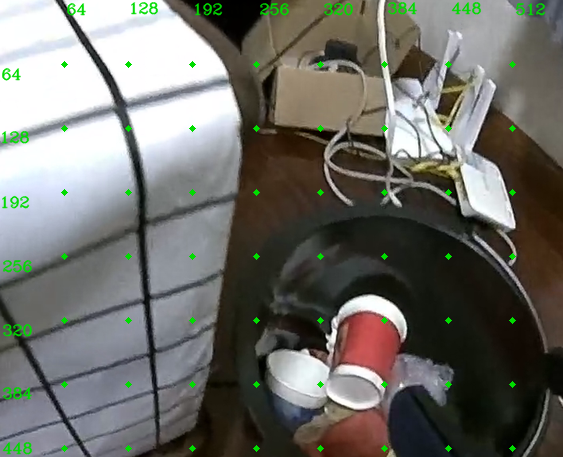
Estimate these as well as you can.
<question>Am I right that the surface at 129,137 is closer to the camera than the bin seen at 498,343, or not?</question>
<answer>yes</answer>
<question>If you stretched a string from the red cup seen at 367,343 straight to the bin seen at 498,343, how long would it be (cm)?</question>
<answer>Approximately 11.7 centimetres.</answer>
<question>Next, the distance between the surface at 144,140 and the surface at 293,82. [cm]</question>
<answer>approx 68.5 centimetres</answer>
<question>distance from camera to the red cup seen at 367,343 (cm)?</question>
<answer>41.1 centimetres from the camera.</answer>
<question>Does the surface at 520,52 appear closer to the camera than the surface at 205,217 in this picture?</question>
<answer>no</answer>
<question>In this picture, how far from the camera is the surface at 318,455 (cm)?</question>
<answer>Close to 37.1 centimetres.</answer>
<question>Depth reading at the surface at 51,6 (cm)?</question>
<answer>14.7 centimetres, roughly.</answer>
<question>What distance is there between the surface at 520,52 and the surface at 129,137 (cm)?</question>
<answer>Approximately 87.6 centimetres.</answer>
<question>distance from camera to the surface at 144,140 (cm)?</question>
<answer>Approximately 11.7 centimetres.</answer>
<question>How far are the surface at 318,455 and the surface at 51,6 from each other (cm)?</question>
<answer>Looks like 36.6 centimetres.</answer>
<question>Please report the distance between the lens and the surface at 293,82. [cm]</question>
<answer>Looks like 76.5 centimetres.</answer>
